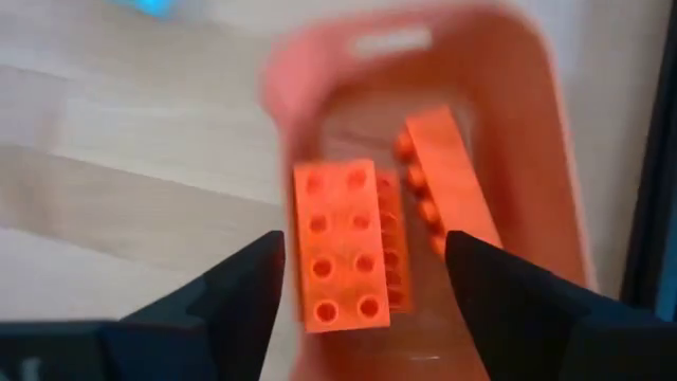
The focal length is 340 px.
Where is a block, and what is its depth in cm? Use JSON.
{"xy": [342, 266], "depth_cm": 13.4}
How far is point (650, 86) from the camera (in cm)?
16.9
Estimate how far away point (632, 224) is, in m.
0.17
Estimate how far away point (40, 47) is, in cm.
21.2
